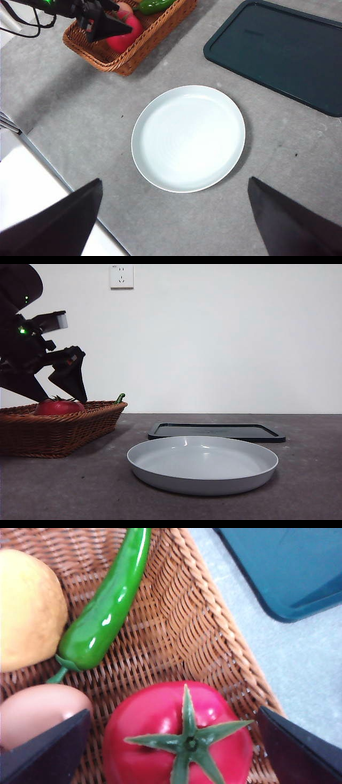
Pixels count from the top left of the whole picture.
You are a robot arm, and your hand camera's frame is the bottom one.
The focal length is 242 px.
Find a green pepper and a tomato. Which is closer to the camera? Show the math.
Green pepper: pixel (107, 608), depth ≈ 18.7 cm
Tomato: pixel (178, 734), depth ≈ 12.0 cm
Compare the depths: 12.0 < 18.7
Answer: tomato
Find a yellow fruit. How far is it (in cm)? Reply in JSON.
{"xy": [27, 608], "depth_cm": 15.8}
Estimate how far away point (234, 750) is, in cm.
12.3
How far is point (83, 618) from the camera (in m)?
0.183
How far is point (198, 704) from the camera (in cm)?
13.1
